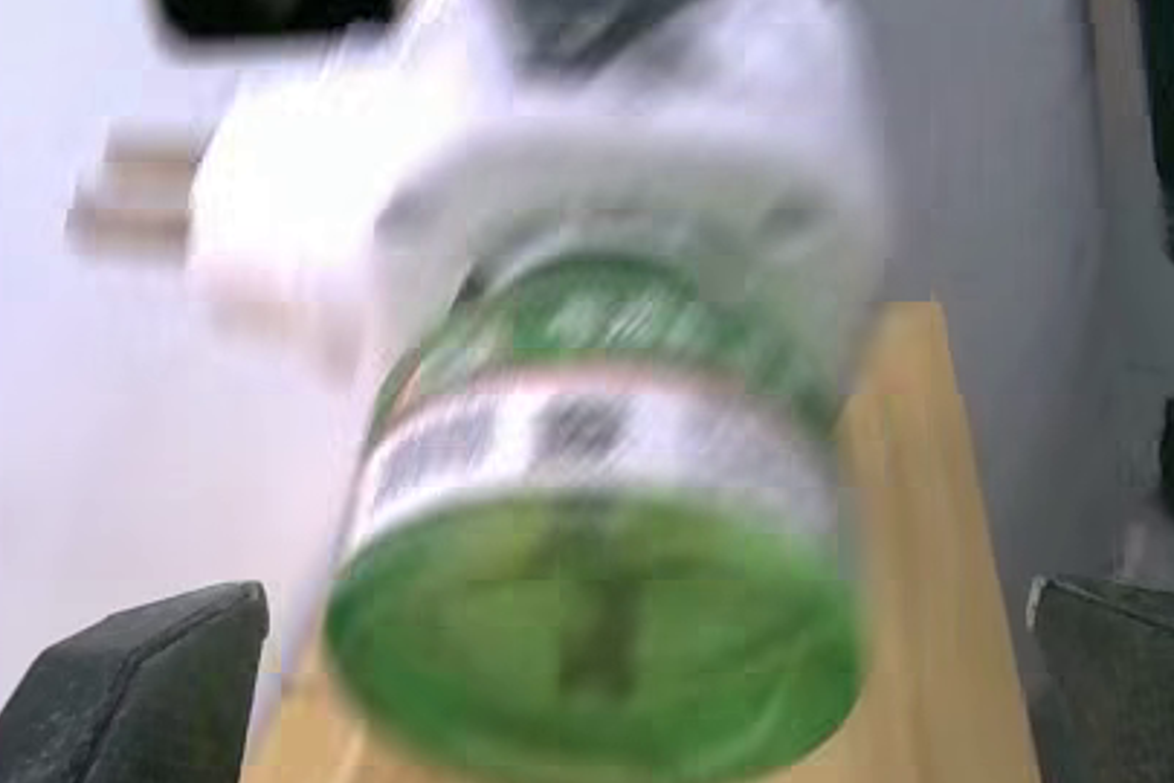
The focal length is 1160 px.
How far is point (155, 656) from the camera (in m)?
0.078
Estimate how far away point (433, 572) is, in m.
0.095
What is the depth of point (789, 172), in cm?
10.8
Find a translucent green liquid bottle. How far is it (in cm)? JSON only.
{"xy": [653, 439], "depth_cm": 9.0}
